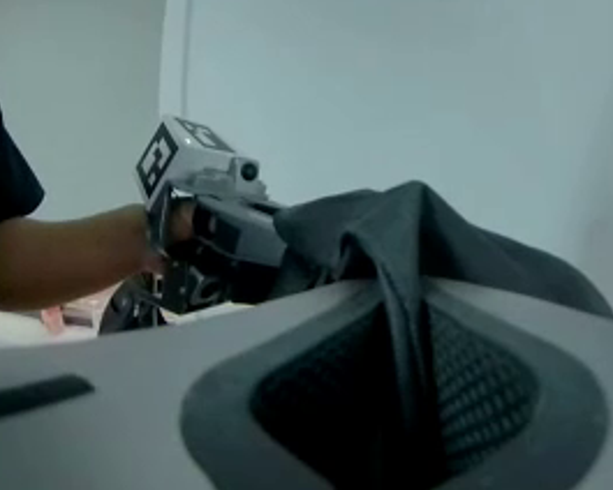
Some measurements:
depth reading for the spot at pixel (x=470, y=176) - 880 millimetres.
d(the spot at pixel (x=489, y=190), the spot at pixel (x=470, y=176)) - 106 millimetres.
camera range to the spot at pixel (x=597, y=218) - 416 millimetres.
